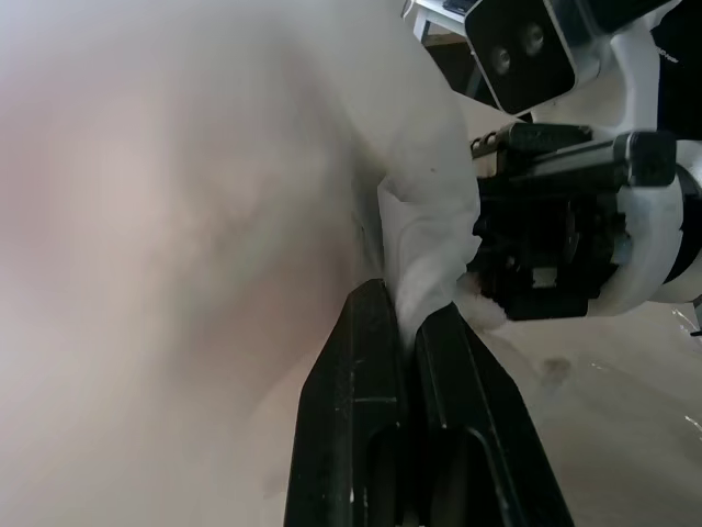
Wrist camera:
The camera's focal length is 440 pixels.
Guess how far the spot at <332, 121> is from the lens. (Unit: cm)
9.4cm
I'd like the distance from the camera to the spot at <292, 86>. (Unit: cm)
9.1cm
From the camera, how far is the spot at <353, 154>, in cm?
9.6cm
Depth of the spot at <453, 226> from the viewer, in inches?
3.5in
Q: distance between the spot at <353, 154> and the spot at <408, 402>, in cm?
5.7cm
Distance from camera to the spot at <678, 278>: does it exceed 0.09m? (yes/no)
yes
